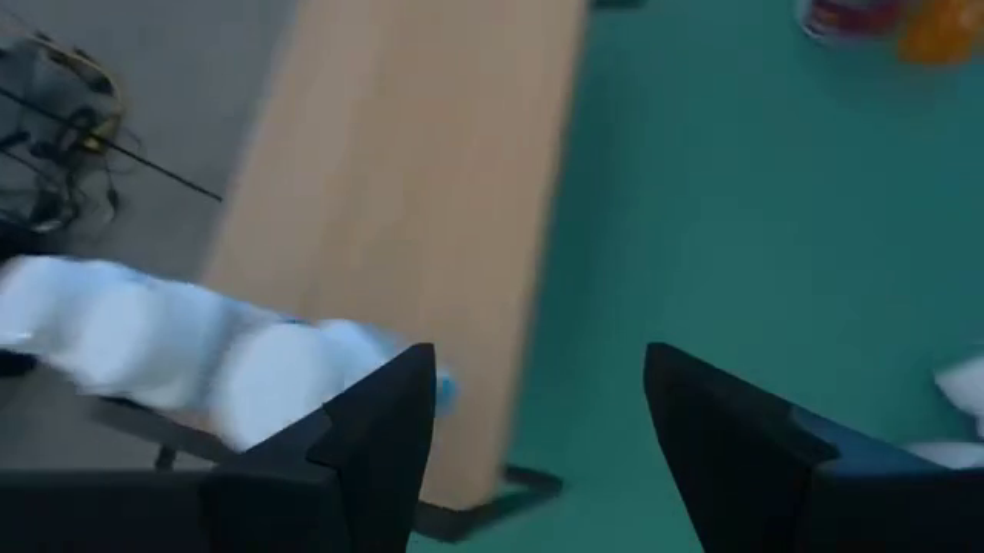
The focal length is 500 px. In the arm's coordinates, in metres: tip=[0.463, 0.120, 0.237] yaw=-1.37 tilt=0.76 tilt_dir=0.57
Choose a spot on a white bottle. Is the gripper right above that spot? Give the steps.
White bottle: pixel (49, 284)
Spot straight below the gripper: (633, 428)
Offset right in the image ≈ -0.201 m
Offset up in the image ≈ 0.046 m
Image right, in the arm's axes = (cos(yaw), sin(yaw)) = (cos(-1.37), sin(-1.37)) = (0.199, -0.980)
Image up, in the arm's axes = (-sin(yaw), cos(yaw)) = (0.980, 0.199)
Move = offset right · image right + offset up · image up = -0.201 · (0.199, -0.980) + 0.046 · (0.980, 0.199) = (0.005, 0.206) m
Target = tip + move = (0.463, 0.120) + (0.005, 0.206) = (0.468, 0.326) m
Distance to move = √(0.005² + 0.206²) = 0.206 m
Lined up (within 0.02 m)? 0.206 ≥ 0.02, so no
